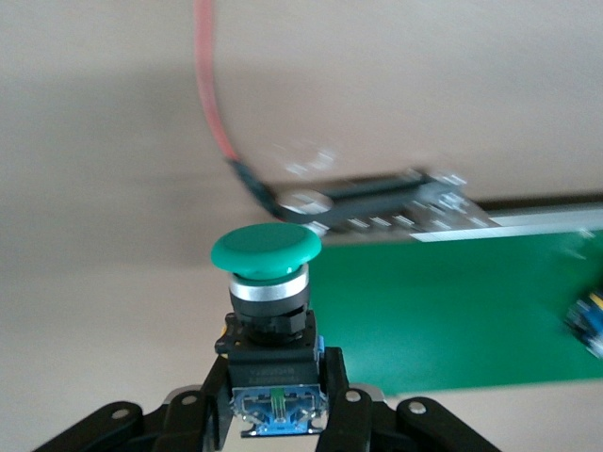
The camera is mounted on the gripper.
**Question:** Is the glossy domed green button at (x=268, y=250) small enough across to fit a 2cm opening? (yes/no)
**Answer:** No.

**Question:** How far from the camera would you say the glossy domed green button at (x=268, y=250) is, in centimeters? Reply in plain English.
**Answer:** The camera is 12.1cm from the glossy domed green button at (x=268, y=250).

